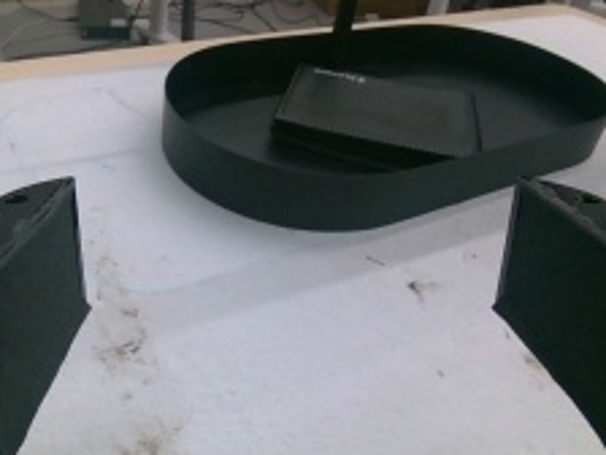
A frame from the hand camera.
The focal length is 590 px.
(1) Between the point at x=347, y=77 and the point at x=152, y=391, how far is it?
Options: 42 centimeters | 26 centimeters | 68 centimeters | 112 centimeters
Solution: 26 centimeters
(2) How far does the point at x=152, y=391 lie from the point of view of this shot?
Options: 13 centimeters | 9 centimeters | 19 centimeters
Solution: 19 centimeters
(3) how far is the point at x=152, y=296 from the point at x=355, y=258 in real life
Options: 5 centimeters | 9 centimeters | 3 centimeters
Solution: 9 centimeters
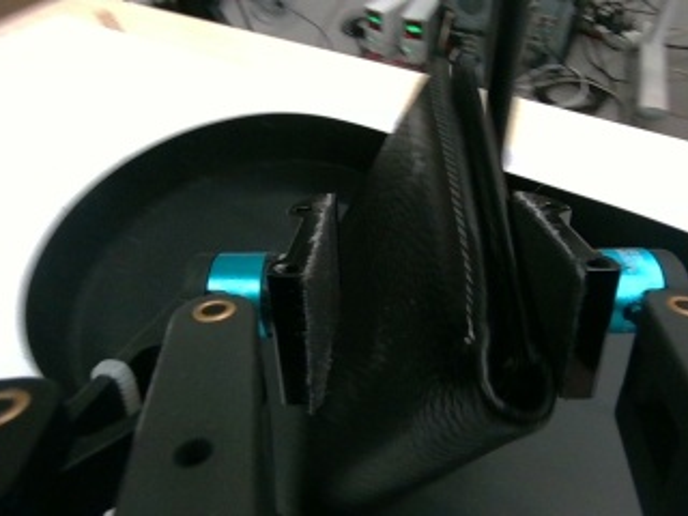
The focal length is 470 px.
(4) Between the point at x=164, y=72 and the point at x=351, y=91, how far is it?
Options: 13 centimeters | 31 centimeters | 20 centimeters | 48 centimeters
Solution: 13 centimeters
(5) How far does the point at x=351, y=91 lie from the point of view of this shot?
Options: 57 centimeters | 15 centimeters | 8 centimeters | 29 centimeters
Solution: 29 centimeters
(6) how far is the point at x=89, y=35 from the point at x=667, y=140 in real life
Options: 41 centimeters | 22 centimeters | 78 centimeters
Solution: 41 centimeters
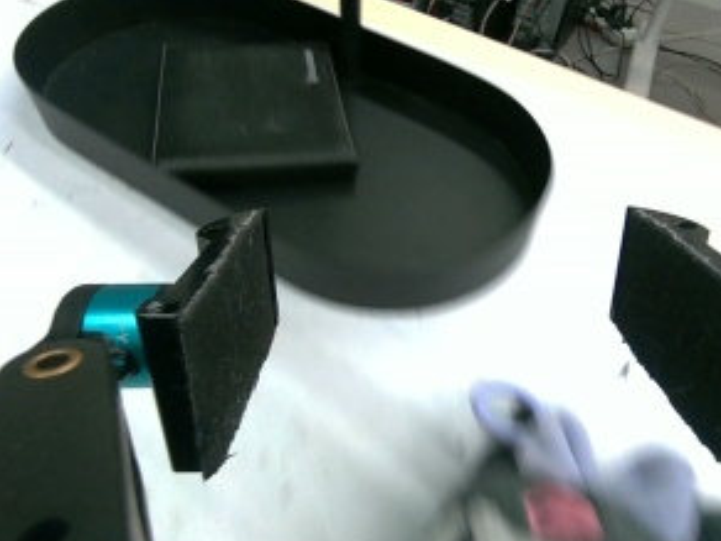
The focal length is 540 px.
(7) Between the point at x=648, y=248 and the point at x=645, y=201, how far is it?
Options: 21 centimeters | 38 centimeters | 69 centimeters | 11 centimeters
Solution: 21 centimeters
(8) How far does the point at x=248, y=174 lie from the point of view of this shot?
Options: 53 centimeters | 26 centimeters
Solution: 26 centimeters
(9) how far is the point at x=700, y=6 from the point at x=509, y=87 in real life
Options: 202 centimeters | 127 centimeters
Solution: 202 centimeters
